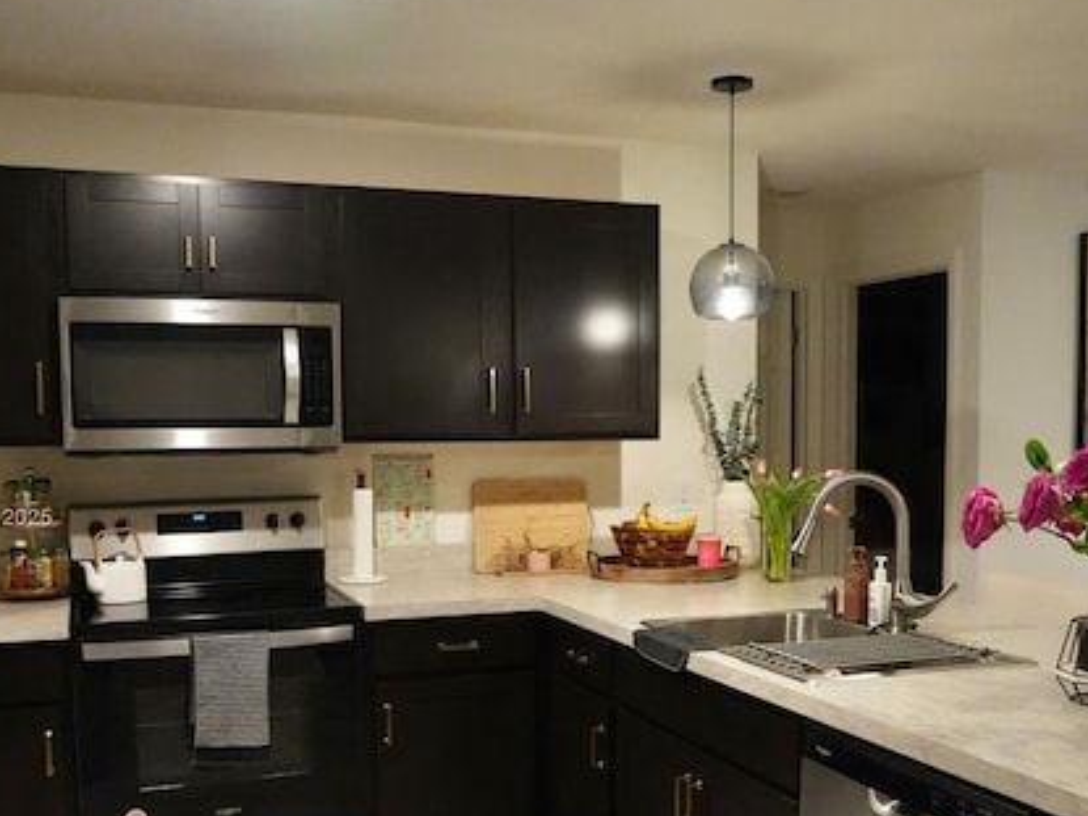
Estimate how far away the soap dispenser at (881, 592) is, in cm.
283.6
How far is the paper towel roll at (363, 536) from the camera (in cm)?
384.4
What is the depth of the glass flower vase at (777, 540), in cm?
380.5
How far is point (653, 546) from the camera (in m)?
3.900
